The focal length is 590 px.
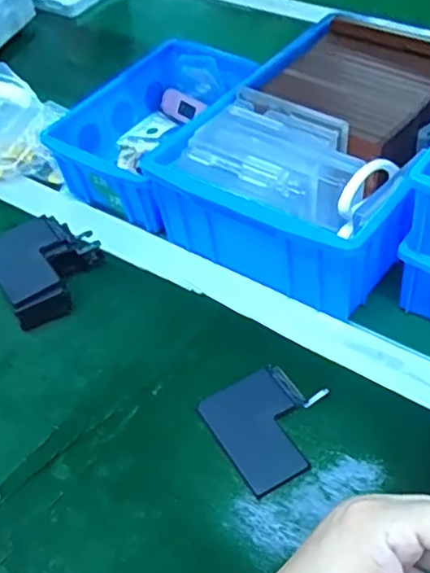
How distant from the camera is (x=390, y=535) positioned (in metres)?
0.206

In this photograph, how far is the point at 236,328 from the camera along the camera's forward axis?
0.473 metres

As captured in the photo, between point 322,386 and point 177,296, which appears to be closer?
point 322,386

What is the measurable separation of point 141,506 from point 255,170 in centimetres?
28.3

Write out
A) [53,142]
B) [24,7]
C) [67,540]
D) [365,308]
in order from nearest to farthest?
[67,540] → [365,308] → [53,142] → [24,7]

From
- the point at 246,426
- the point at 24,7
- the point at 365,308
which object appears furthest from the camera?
the point at 24,7

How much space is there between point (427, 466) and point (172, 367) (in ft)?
0.665

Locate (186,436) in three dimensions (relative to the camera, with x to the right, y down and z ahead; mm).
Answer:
(-20, 107, 404)

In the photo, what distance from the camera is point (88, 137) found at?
25.41 inches

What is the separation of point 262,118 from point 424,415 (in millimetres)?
292

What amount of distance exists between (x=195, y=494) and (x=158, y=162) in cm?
27.8

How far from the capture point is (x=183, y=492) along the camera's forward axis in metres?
0.374

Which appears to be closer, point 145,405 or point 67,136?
point 145,405

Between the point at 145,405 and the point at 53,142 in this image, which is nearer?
the point at 145,405

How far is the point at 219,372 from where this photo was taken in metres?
0.443

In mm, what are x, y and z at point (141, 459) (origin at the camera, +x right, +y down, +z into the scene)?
(-52, 122, 399)

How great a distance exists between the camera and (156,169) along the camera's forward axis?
0.519 meters

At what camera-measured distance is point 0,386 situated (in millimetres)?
473

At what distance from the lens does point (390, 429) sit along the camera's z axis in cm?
39.1

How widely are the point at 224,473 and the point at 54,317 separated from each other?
20.9 centimetres

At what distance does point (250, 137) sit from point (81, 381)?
9.68 inches

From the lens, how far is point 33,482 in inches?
15.62

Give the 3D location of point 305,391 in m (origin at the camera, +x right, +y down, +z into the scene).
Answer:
(0.066, 0.078, 0.422)
